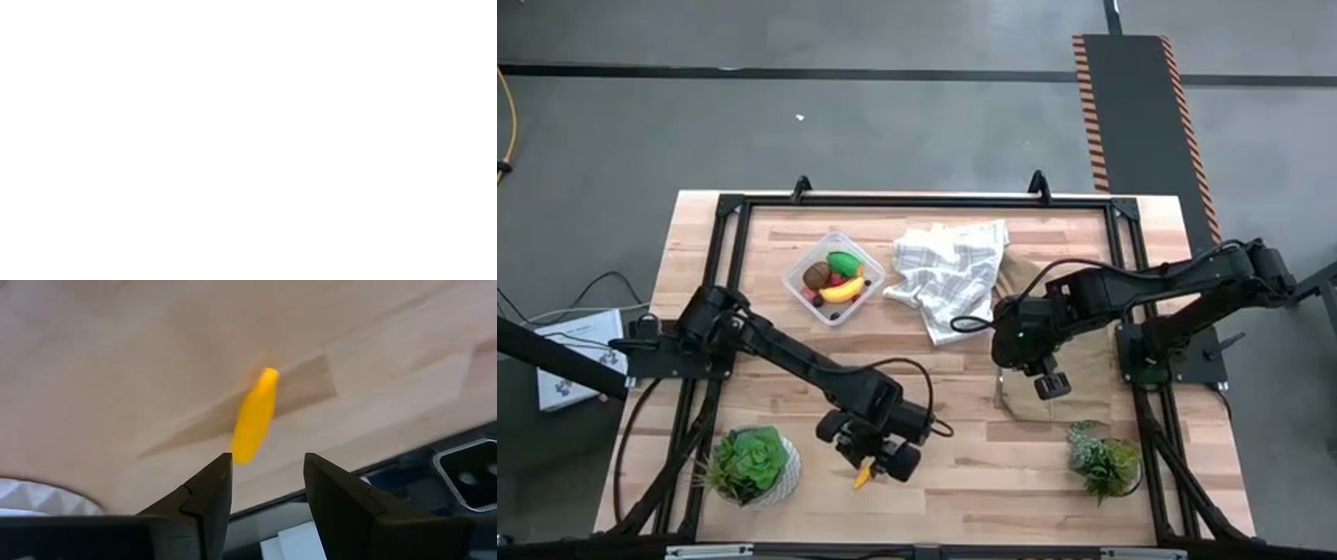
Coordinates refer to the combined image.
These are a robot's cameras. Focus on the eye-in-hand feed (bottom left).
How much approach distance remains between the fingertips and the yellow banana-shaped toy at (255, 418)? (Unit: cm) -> Close to 2 cm.
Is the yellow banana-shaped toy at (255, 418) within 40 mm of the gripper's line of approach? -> yes
